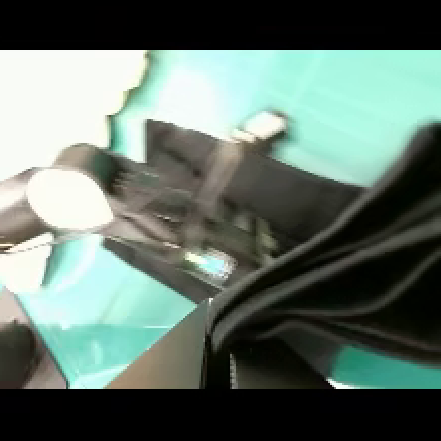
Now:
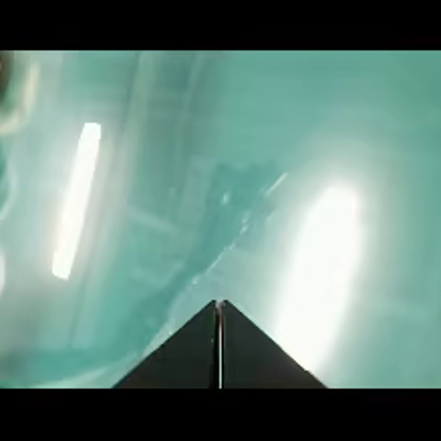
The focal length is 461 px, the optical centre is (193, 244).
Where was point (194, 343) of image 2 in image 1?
on the gripper
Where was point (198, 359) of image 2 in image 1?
on the gripper
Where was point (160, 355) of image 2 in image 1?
on the gripper
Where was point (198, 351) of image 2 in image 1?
on the gripper
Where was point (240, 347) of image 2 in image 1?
on the gripper
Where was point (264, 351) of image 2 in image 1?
on the gripper
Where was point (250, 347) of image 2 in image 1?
on the gripper
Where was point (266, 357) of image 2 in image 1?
on the gripper
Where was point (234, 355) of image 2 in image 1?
on the gripper
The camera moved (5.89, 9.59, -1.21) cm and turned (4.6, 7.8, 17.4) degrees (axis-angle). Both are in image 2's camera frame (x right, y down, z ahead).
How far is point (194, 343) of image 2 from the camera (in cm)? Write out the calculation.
Same point in image 1: it moves with the camera, so can't triangulate
Estimated depth ~ 12.8 cm
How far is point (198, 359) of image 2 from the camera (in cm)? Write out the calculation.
Same point in image 1: it moves with the camera, so can't triangulate
Estimated depth ~ 11.9 cm
